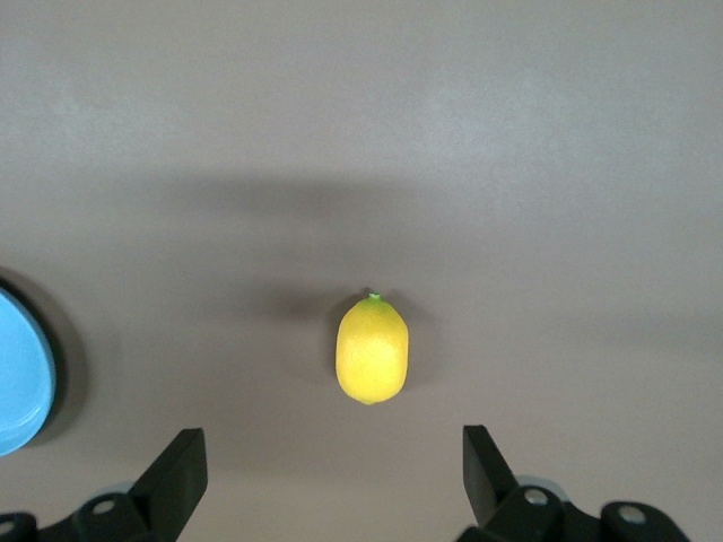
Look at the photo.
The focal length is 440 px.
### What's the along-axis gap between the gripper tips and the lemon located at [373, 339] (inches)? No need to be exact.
7

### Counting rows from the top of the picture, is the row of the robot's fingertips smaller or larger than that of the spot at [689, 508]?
smaller

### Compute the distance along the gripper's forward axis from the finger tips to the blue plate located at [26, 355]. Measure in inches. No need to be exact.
10

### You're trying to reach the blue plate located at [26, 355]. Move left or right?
left

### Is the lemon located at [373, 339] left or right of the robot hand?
right

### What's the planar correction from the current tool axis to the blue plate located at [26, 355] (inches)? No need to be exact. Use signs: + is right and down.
(-12, 2)

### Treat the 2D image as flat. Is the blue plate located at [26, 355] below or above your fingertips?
above

